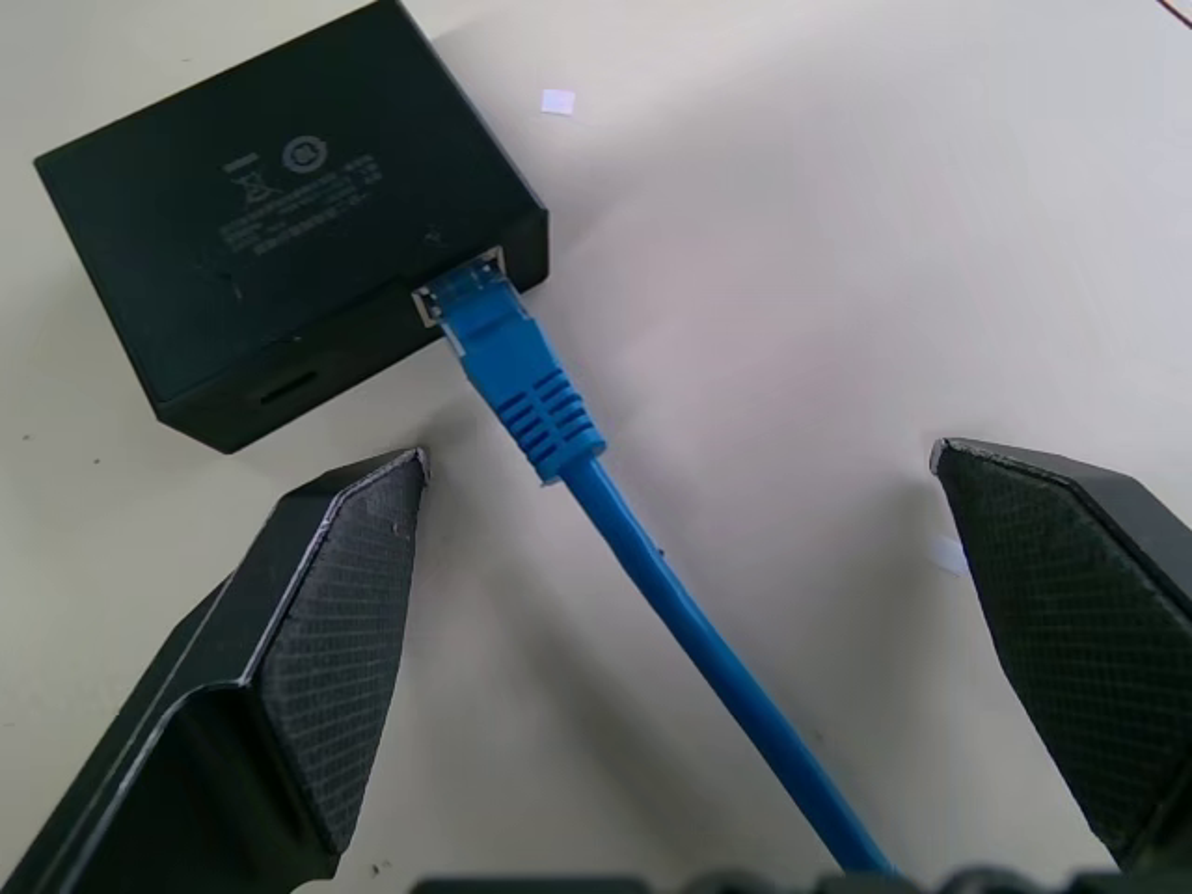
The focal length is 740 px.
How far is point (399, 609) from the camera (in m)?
0.09
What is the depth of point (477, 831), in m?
0.09
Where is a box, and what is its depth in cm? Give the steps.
Location: (257, 222)
Endpoints: (111, 316), (489, 133)
Size in the image = √((489 - 111)² + (316 - 133)²) = 420 px
True size ≈ 5.4 cm
Distance from the camera = focal length × true size / size in the image = 740 × 5.4 / 420 = 9.5 cm
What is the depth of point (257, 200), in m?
0.10
